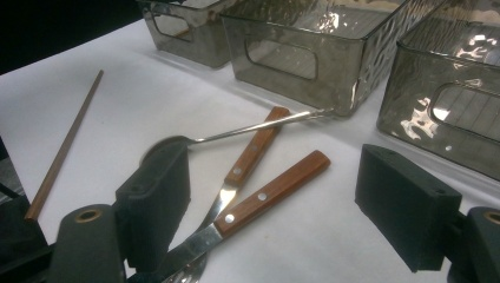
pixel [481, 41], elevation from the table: 0mm
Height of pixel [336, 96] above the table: 25mm
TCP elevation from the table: 82mm
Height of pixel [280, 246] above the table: 0mm
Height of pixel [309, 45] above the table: 66mm
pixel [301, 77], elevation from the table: 34mm
